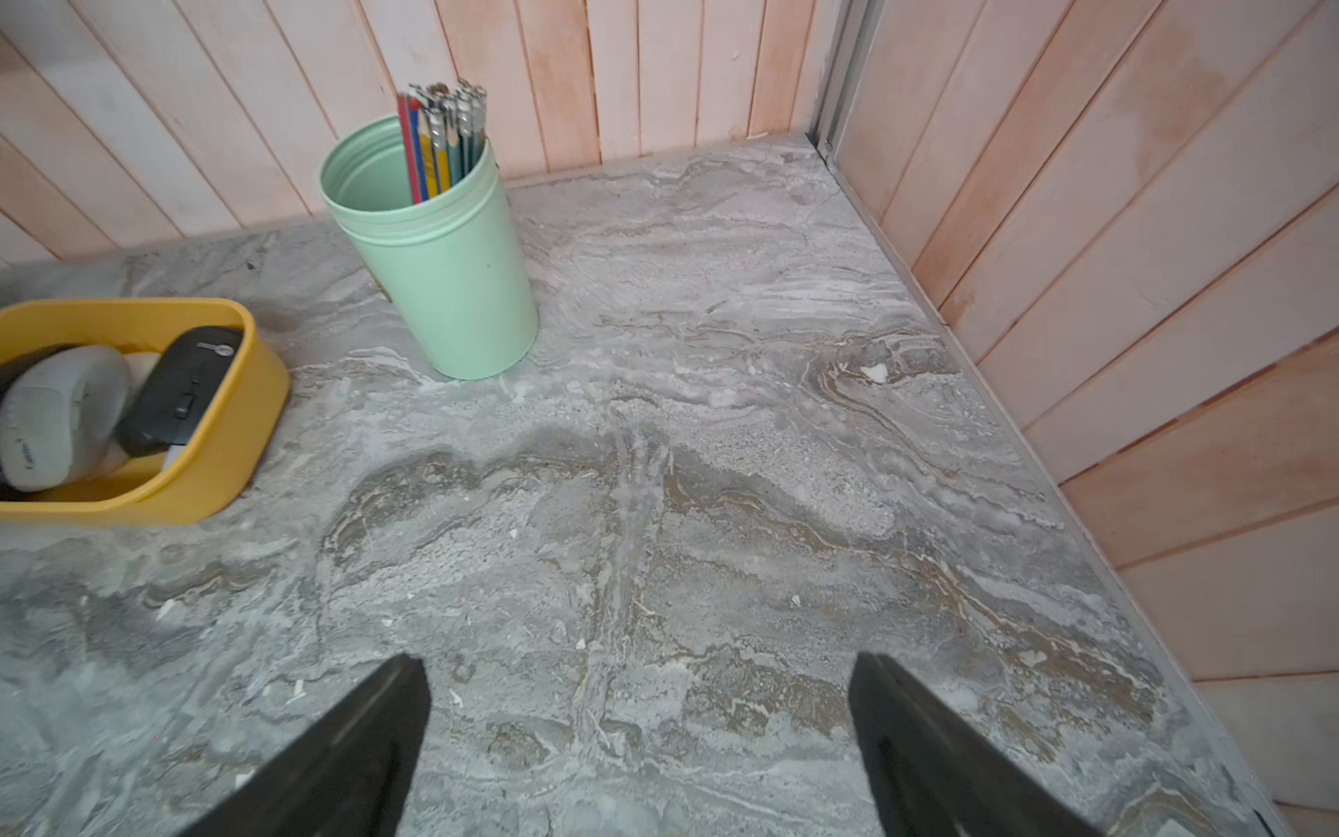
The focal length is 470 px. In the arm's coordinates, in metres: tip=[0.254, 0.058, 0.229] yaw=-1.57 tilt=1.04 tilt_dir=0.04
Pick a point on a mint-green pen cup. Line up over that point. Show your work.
Mint-green pen cup: at (439, 248)
Spot straight below the gripper: (669, 716)
Gap right in the picture ≈ -0.142 m
Gap up in the picture ≈ 0.240 m
Picture right, in the arm's axes = (cos(yaw), sin(yaw)) = (cos(-1.57), sin(-1.57)) = (0.001, -1.000)
Picture up, in the arm's axes = (-sin(yaw), cos(yaw)) = (1.000, 0.001)
Move = gap right * picture right + gap up * picture up = -0.142 * (0.001, -1.000) + 0.240 * (1.000, 0.001) = (0.240, 0.142) m
New position = tip + move = (0.254, 0.058) + (0.240, 0.142) = (0.494, 0.200) m
Distance to move = sqrt(0.240^2 + 0.142^2) = 0.279 m
Lined up before the move (within 0.02 m)? 0.279 >= 0.02, so no
